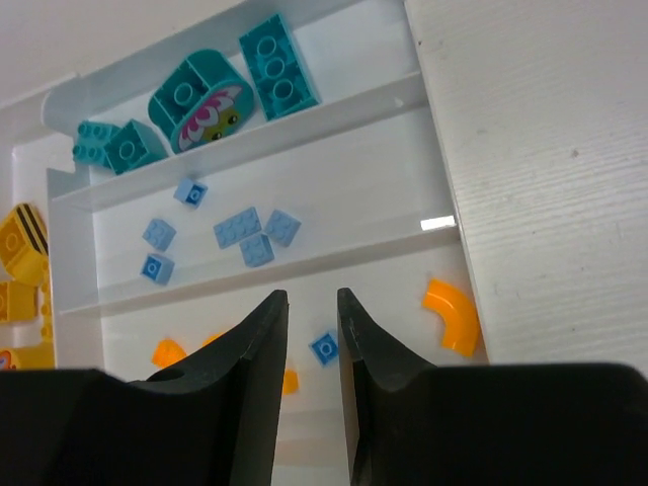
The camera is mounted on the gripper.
If the small light blue lego seen at (244, 223) started tipping sideways toward the curved orange lego seen at (443, 299), which side of the small light blue lego seen at (244, 223), left or right as the camera sees it, would need a brace?
right

Panning a tight window horizontally from the curved orange lego seen at (443, 299) toward the small light blue brick seen at (281, 227): is that a pan to the right or left?
left

